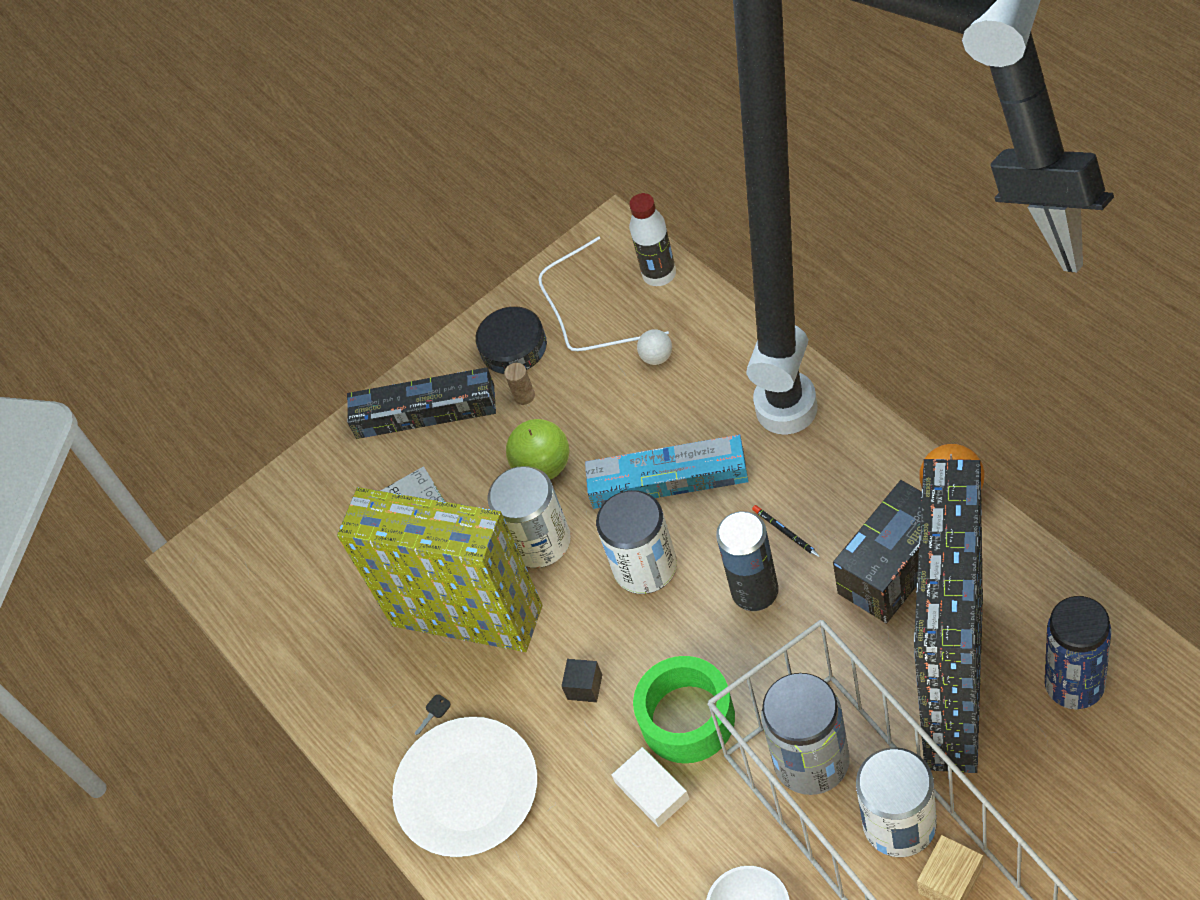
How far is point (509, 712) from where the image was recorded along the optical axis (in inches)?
76.96

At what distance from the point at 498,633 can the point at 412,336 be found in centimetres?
123.2

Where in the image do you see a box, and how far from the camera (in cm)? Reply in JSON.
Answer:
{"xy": [883, 555], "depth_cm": 189.2}

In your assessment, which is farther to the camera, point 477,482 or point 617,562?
point 477,482

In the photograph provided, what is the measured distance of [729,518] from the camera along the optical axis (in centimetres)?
188.1

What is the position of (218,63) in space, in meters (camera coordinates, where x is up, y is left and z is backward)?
(0.779, 0.769, -3.595)

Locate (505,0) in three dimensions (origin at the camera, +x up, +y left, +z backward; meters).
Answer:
(0.892, 0.188, -3.539)

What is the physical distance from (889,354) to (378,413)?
1.05 meters

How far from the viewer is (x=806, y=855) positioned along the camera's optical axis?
1.80 meters

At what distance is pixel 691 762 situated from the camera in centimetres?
188.2

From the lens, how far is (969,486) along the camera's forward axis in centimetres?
167.9

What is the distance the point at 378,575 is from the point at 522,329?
1.371ft

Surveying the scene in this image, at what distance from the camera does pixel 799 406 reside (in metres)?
2.06

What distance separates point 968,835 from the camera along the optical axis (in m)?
1.78

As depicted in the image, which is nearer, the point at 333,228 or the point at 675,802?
the point at 675,802

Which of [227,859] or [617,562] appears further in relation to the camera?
[227,859]

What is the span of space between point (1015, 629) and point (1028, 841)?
23.5 cm

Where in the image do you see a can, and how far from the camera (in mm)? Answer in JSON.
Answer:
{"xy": [511, 338], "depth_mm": 2195}

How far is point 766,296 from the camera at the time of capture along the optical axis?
188.7 centimetres
